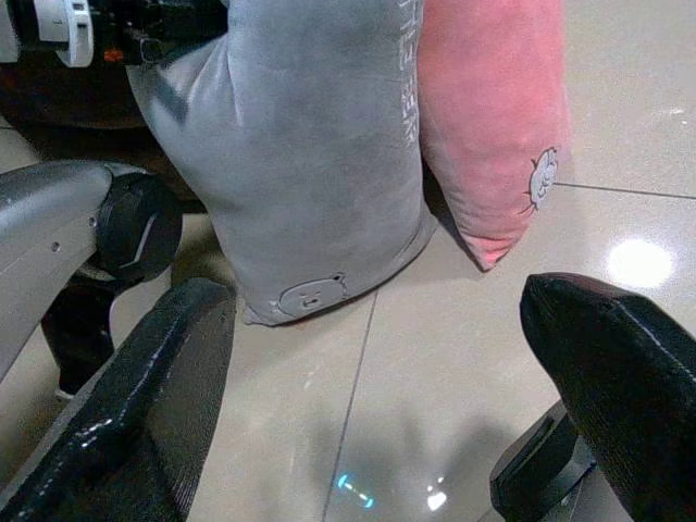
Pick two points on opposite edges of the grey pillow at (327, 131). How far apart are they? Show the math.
Real size: about 20.9 cm
Edges: (199, 196), (416, 87)
Size in pixels = sqrt((416 - 199)^2 + (196 - 87)^2) = 243 px
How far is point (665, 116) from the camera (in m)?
0.592
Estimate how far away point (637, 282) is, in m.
0.491
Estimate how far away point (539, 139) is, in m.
0.442
